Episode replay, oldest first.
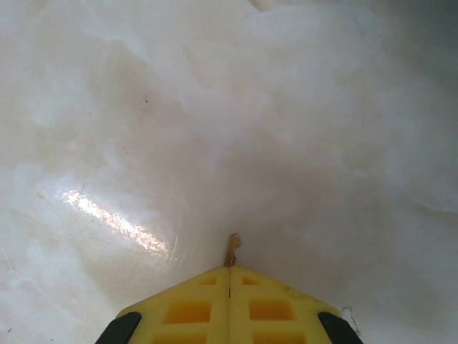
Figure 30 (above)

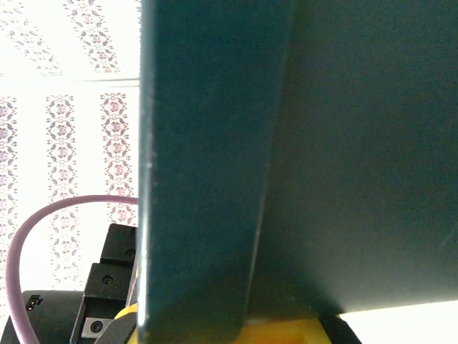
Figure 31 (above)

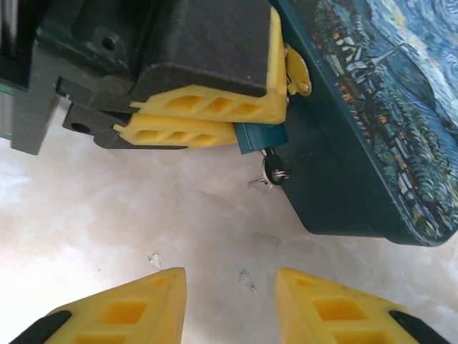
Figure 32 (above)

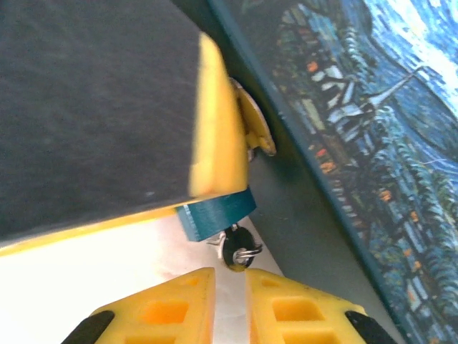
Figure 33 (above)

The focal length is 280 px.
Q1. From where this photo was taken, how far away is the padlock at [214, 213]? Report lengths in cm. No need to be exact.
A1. ~7cm

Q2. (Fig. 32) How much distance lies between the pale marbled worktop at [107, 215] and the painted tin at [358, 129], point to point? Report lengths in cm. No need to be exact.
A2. ~13cm

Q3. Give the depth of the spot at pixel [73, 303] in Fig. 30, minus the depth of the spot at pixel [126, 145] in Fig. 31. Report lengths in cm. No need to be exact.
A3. -66cm

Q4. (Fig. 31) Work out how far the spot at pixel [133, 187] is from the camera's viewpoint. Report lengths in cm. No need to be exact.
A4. ~74cm

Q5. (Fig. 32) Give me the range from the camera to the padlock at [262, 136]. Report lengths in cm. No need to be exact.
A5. ~12cm

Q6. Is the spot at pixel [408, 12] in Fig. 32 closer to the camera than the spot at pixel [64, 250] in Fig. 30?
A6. no

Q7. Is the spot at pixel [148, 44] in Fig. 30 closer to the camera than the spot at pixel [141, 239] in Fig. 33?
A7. yes

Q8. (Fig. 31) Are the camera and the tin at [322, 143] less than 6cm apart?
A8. yes

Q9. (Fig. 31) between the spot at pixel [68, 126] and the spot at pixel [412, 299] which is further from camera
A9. the spot at pixel [68, 126]

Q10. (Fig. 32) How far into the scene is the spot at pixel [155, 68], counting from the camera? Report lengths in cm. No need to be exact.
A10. ~6cm

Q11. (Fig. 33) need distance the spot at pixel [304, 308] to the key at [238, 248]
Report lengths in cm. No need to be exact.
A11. ~3cm

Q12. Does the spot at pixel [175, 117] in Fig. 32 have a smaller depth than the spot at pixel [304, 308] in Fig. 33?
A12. no

